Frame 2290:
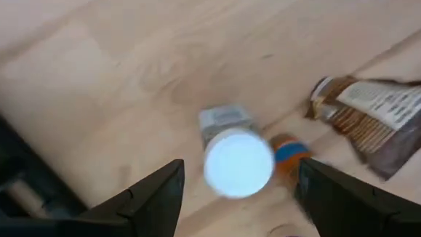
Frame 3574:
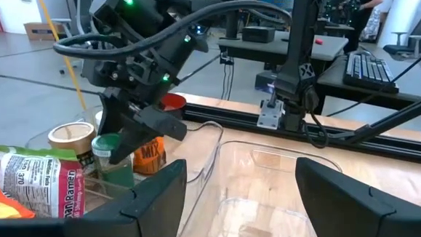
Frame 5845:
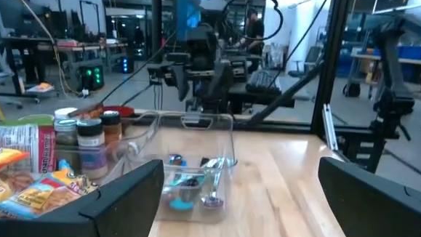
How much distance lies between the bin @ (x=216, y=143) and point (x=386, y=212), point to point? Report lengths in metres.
0.601 m
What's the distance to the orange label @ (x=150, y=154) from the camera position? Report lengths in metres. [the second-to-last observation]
0.418 m
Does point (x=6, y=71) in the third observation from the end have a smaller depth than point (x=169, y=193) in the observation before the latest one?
No
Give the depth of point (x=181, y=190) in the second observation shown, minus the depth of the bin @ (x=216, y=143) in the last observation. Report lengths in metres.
-0.570 m
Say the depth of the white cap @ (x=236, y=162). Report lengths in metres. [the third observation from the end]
0.149 m
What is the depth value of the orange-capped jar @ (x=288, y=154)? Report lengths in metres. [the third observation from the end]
0.222 m
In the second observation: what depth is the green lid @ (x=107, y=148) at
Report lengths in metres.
0.319 m
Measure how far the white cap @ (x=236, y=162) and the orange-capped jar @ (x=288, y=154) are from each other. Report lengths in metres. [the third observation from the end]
0.094 m
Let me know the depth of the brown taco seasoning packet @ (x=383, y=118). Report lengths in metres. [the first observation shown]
0.165 m
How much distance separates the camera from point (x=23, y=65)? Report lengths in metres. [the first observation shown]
0.228 m
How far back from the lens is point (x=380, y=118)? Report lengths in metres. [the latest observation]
0.776 m
